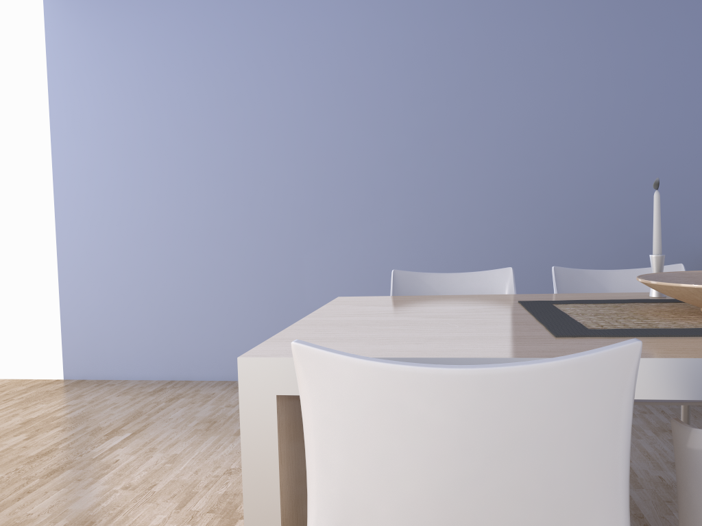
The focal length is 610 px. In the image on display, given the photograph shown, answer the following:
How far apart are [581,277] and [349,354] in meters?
1.66

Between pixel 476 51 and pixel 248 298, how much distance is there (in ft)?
6.74

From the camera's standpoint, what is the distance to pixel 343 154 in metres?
3.75

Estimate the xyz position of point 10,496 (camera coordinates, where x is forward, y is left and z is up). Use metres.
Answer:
(2.25, 1.26, -0.86)

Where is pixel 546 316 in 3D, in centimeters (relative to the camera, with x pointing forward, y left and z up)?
(144, -46, -13)

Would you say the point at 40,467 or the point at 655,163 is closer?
the point at 40,467

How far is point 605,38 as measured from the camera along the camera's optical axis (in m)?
3.48

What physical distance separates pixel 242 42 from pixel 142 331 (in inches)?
77.8

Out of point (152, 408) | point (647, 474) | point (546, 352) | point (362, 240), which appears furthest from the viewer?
point (362, 240)

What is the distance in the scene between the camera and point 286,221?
3.83 metres

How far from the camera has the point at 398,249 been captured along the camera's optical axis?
3.73m

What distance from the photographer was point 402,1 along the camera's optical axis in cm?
365

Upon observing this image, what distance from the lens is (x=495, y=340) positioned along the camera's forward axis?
116 cm

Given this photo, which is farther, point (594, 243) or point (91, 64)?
point (91, 64)

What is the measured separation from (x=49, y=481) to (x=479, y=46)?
313 centimetres

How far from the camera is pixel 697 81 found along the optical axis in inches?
134

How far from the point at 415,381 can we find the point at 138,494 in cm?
186

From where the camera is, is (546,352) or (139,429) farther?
(139,429)

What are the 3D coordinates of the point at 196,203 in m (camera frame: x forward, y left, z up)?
(3.92, 1.00, 0.39)

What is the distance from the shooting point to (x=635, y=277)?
7.13 ft

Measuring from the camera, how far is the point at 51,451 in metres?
2.71

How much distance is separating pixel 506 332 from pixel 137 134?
132 inches

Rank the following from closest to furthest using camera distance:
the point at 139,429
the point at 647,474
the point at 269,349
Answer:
the point at 269,349, the point at 647,474, the point at 139,429
